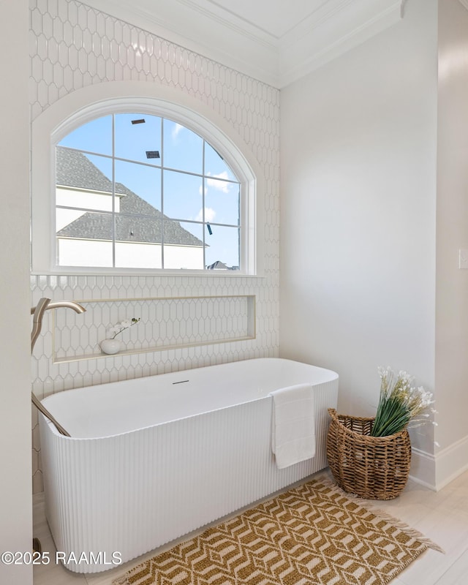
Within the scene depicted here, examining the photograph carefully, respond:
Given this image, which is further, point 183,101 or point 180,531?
point 183,101

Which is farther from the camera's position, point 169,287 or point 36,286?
point 169,287

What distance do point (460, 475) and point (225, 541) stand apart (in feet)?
5.15

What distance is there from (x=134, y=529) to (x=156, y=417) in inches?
31.7

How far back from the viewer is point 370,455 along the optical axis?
2025 millimetres

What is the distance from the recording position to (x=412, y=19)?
2229mm

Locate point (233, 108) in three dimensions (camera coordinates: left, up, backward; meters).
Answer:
(0.00, 1.44, -2.87)

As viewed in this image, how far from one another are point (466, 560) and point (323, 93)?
2.96 meters

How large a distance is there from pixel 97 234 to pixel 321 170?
5.63 ft

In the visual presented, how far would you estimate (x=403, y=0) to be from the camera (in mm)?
2217

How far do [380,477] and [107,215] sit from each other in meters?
2.29

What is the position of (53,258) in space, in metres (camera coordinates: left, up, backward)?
(1.04, 0.20, -2.12)

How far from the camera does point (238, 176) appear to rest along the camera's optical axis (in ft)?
10.1

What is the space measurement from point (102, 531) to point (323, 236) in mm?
2284

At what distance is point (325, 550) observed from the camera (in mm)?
1652

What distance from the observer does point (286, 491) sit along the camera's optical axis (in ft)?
6.97

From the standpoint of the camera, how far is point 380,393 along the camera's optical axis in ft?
7.72

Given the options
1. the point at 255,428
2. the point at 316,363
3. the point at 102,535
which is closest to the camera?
the point at 102,535

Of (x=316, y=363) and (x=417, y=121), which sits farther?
(x=316, y=363)

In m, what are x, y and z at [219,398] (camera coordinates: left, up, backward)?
(0.10, -0.76, -2.63)

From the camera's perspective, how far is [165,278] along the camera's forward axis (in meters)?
2.54

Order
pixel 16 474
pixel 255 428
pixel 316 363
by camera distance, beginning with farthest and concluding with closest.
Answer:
pixel 316 363 → pixel 255 428 → pixel 16 474

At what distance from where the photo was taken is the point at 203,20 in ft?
8.35
